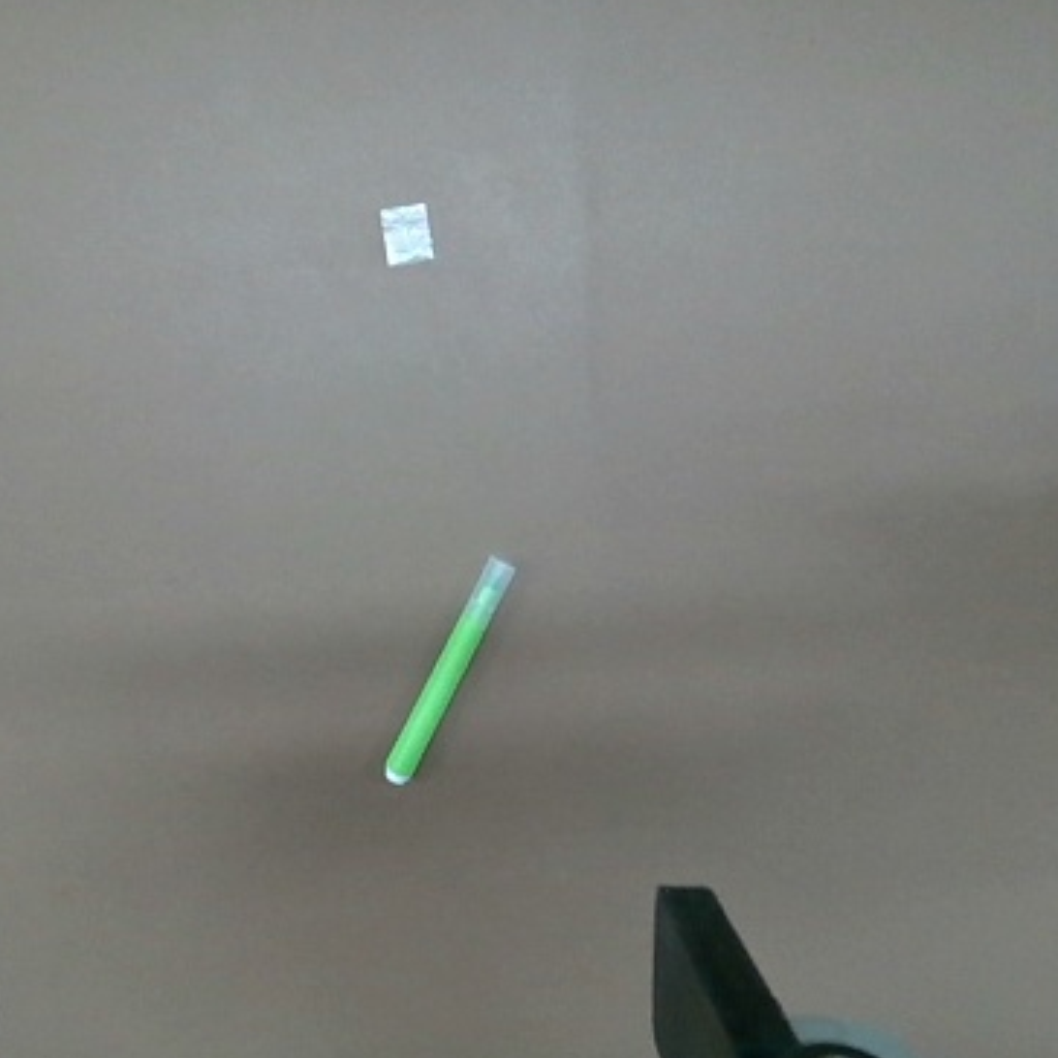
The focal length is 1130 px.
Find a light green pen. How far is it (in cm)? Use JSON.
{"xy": [454, 661], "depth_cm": 59.1}
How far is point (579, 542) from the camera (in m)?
0.59
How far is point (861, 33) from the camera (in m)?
0.57
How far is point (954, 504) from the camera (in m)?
0.58
